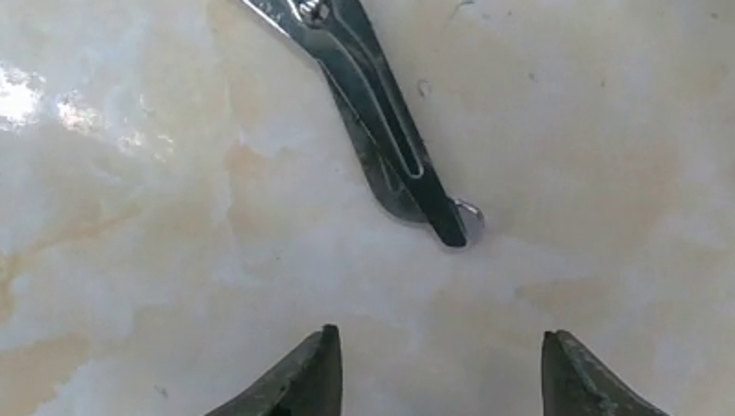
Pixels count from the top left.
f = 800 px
Could you check if pixel (120,343) is closer to the camera than 9 cm?
1. Yes
2. No
-> 2
Could you check if pixel (163,328) is closer to the camera than 7 cm?
1. No
2. Yes
-> 1
Could you check if pixel (186,67) is closer to the camera than 40 cm?
1. Yes
2. No
-> 1
Could you check if pixel (706,72) is closer to the camera than 10 cm?
1. Yes
2. No
-> 2
